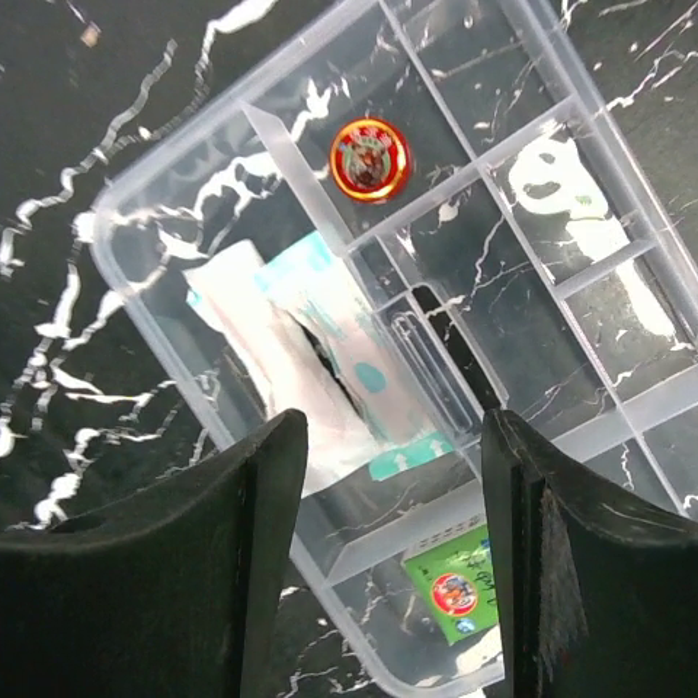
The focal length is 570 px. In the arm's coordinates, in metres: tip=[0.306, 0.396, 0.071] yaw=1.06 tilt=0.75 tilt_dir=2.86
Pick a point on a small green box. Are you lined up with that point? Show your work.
Small green box: pixel (450, 570)
Spot straight below the gripper: (427, 379)
Gap right in the image ~ 0.011 m
Gap up in the image ~ -0.059 m
Image right, in the arm's axes = (cos(yaw), sin(yaw)) = (cos(1.06), sin(1.06)) = (0.489, 0.872)
Image up, in the arm's axes = (-sin(yaw), cos(yaw)) = (-0.872, 0.489)
Move = gap right * image right + gap up * image up = 0.011 * (0.489, 0.872) + (-0.059) * (-0.872, 0.489) = (0.057, -0.019) m
Target = tip + move = (0.306, 0.396) + (0.057, -0.019) = (0.363, 0.377) m
Distance to move = sqrt(0.057**2 + (-0.019)**2) = 0.060 m
Lined up (within 0.02 m)? 0.060 >= 0.02, so no
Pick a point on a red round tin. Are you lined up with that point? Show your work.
Red round tin: pixel (370, 153)
Spot straight below the gripper: (427, 379)
Gap right in the image ~ -0.016 m
Gap up in the image ~ 0.074 m
Image right, in the arm's axes = (cos(yaw), sin(yaw)) = (cos(1.06), sin(1.06)) = (0.489, 0.872)
Image up, in the arm's axes = (-sin(yaw), cos(yaw)) = (-0.872, 0.489)
Move = gap right * image right + gap up * image up = -0.016 * (0.489, 0.872) + 0.074 * (-0.872, 0.489) = (-0.072, 0.022) m
Target = tip + move = (0.306, 0.396) + (-0.072, 0.022) = (0.234, 0.418) m
Distance to move = sqrt((-0.072)**2 + 0.022**2) = 0.075 m
Lined up (within 0.02 m)? 0.075 >= 0.02, so no
